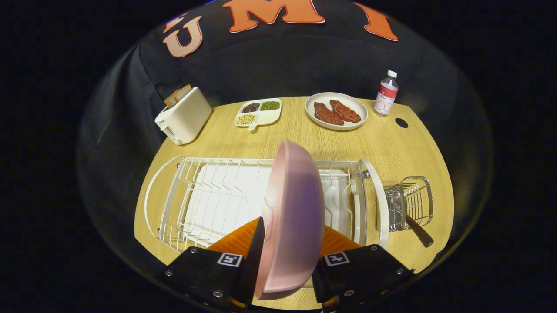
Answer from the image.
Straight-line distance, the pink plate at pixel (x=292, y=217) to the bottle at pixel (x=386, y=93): 0.442 meters.
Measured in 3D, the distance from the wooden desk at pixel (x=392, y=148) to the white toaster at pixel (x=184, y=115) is 0.624 meters.
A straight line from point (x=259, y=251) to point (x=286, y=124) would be 0.376 meters long.
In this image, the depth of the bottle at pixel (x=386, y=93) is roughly 0.280 meters.
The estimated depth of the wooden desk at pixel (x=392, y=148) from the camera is 0.296 meters.
